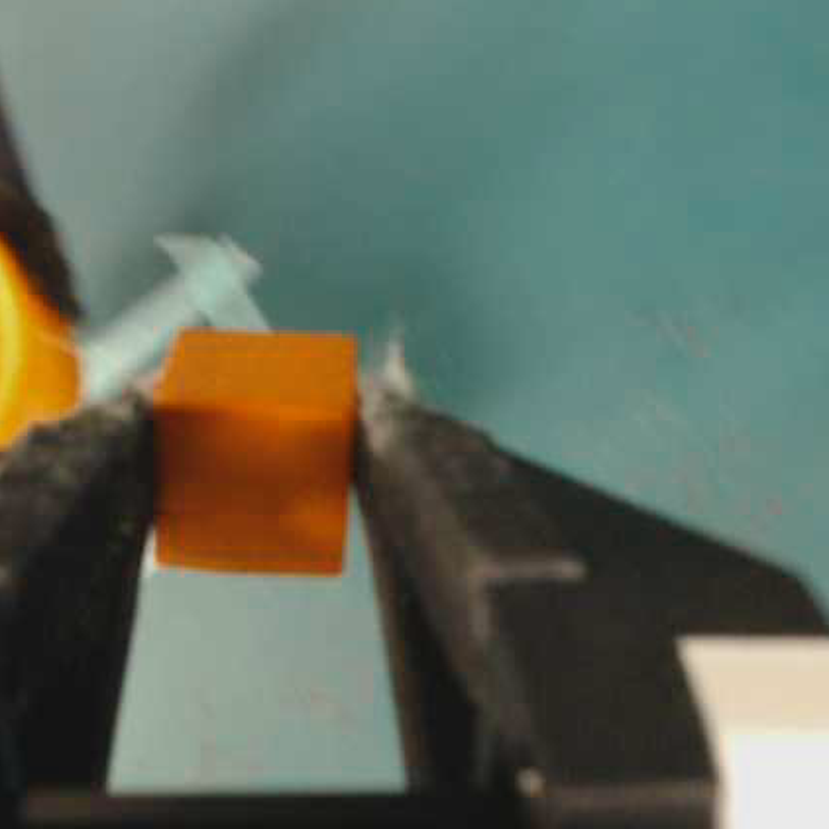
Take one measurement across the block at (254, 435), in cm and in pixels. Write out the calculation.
True span: about 2.9 cm
Edge pixels: (249, 572), (259, 333)
Span in the image = sqrt((259 - 249)^2 + (572 - 333)^2) = 239 px
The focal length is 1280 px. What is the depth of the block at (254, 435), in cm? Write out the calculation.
Depth = focal length * true span / span in the image = 1280 * 2.9 / 239 = 15.5 cm
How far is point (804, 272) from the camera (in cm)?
27.3
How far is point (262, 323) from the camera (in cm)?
31.0
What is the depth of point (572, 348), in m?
0.286
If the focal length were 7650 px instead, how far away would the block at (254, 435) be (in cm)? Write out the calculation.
Depth = focal length * true span / span in the image = 7650 * 2.9 / 239 = 92.8 cm
